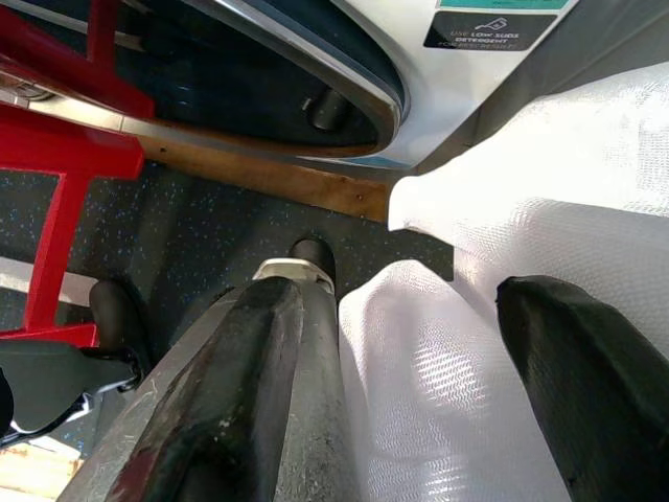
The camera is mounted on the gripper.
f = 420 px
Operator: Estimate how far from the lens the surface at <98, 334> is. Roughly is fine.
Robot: Roughly 64 cm
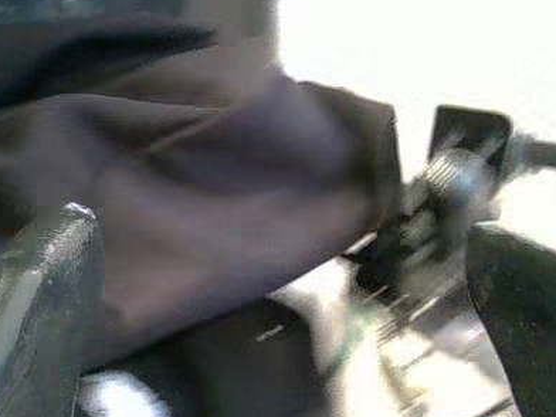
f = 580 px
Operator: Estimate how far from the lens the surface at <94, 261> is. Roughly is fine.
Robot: Roughly 9 cm
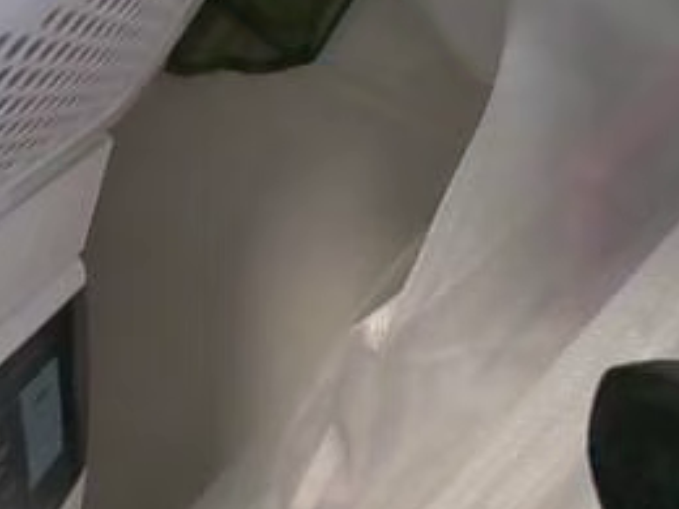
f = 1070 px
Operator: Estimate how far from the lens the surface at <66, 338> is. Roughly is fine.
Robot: Roughly 35 cm
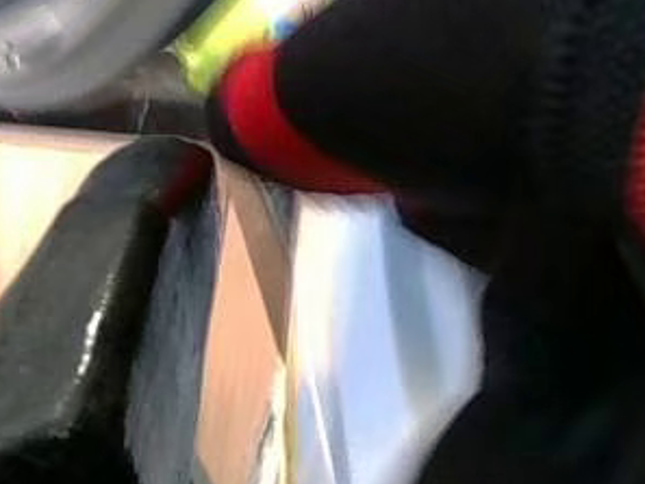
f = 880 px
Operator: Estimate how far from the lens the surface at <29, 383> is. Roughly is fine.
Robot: Roughly 6 cm
